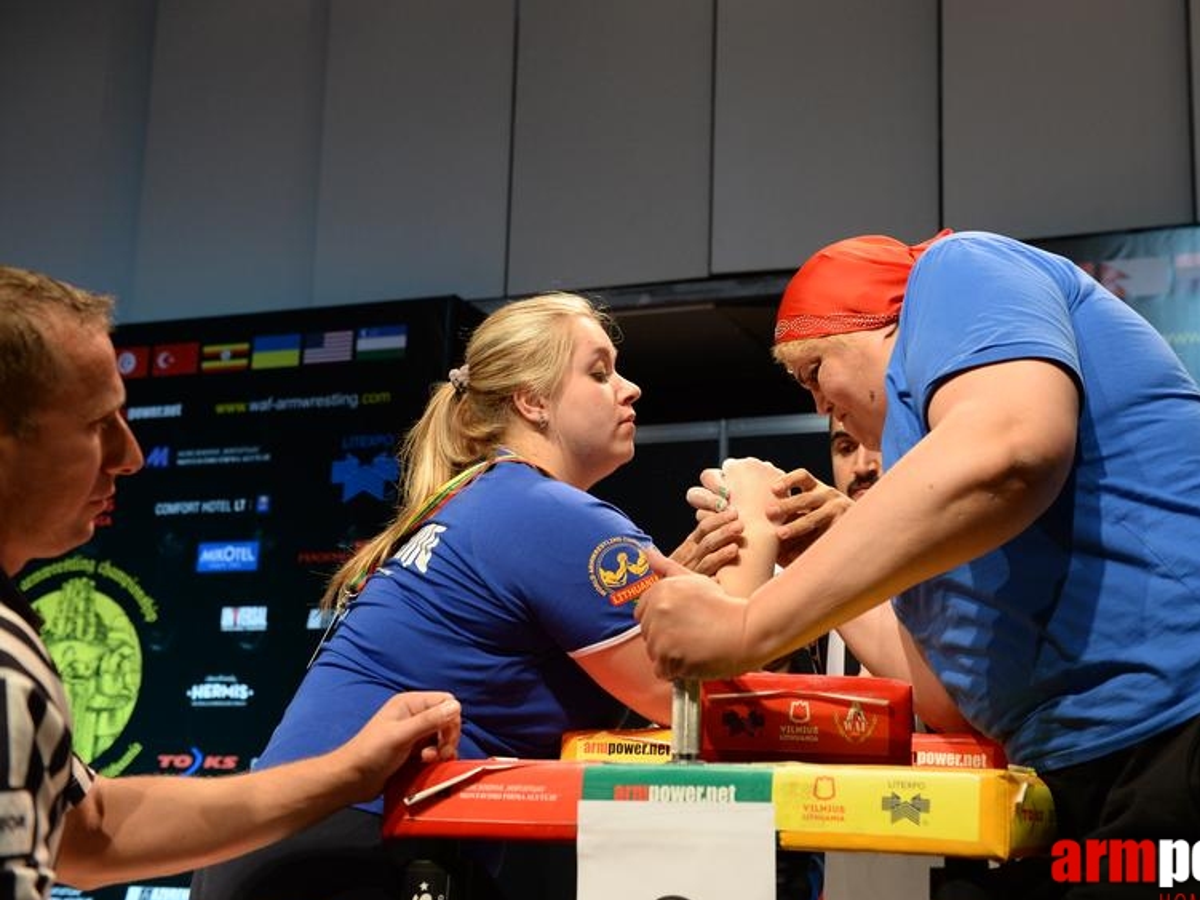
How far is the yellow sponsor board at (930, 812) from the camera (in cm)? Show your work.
Edge pixels: (774, 808), (1054, 815)
Physical size ≈ 20.9 cm
Apparent size = √((1054 − 774)² + (815 − 808)²) = 280 px
Focal length ≈ 1370 px
Depth = focal length × physical size ÷ apparent size = 1370 × 20.9 ÷ 280 = 102.3 cm
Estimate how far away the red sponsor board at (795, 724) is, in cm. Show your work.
Edge pixels: (702, 714), (913, 718)
Physical size ≈ 20.1 cm
Apparent size = √((913 − 702)² + (718 − 714)²) = 211 px
Depth = focal length × physical size ÷ apparent size = 1370 × 20.1 ÷ 211 = 130.5 cm
